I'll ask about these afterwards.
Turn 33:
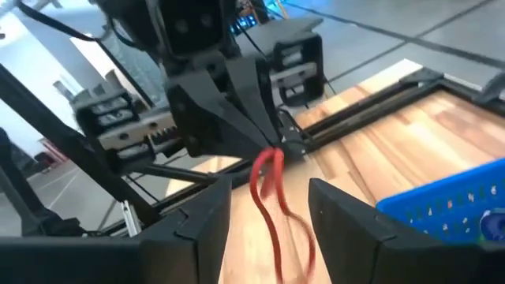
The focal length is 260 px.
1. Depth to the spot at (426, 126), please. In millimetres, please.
Its depth is about 472 millimetres.
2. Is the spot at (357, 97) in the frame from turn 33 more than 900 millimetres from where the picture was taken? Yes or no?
no
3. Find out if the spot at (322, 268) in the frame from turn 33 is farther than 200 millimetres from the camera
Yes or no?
yes
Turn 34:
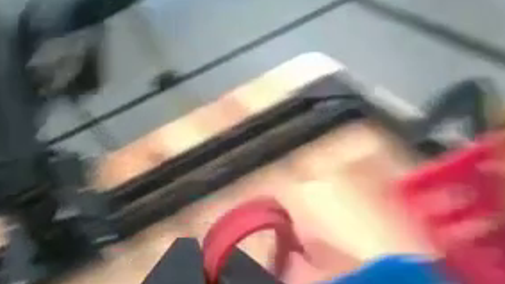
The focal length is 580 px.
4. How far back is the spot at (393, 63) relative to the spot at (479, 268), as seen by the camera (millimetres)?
It's 2136 millimetres farther away.
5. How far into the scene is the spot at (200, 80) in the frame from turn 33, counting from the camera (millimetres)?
162 millimetres from the camera.
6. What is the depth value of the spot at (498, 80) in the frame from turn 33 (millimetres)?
421 millimetres.
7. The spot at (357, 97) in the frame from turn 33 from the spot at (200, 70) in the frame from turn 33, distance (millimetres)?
I get 559 millimetres.
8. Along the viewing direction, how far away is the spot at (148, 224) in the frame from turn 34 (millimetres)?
The depth is 616 millimetres.
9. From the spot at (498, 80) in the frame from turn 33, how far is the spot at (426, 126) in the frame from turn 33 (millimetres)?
Straight line: 120 millimetres.
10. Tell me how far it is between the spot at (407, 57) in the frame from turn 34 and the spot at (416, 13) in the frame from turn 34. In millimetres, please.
About 365 millimetres, straight-line.
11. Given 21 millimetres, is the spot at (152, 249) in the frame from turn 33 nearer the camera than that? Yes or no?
no
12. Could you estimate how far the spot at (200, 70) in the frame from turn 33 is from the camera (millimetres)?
That's 183 millimetres.
